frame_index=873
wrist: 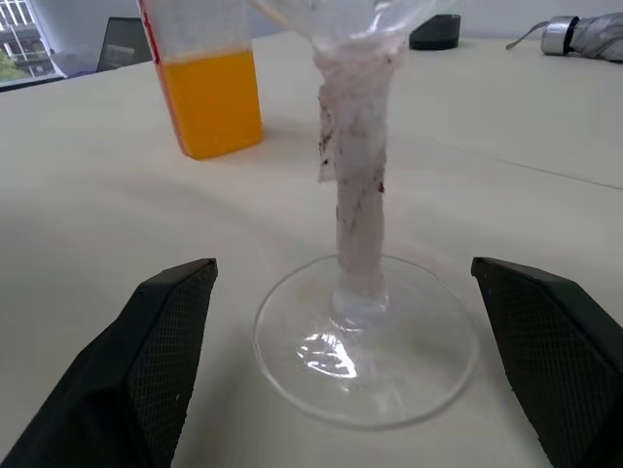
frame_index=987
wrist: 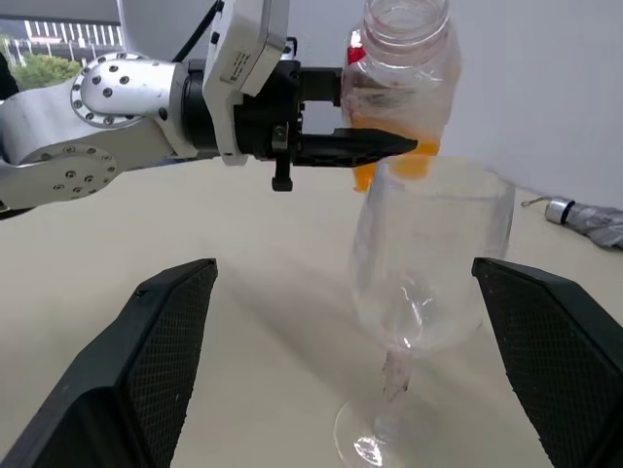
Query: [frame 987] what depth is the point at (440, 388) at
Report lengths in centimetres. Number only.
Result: 27.5
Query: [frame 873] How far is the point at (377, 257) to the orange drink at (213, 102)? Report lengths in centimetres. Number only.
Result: 17.9
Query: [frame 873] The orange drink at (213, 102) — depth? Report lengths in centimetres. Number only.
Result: 24.0
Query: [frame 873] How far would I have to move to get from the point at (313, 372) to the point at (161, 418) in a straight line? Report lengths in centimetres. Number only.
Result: 4.9
